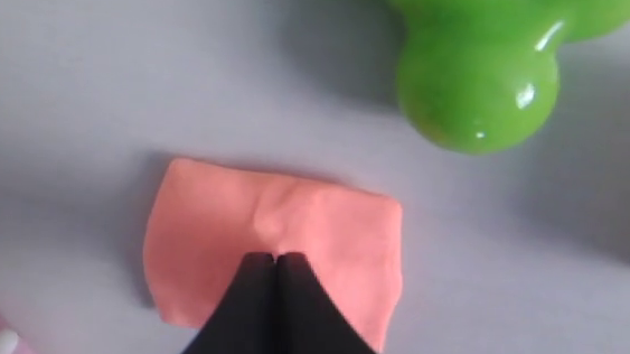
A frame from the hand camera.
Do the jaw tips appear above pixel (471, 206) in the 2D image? no
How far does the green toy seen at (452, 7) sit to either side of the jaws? 3.3 cm right
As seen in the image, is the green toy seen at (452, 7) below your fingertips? no
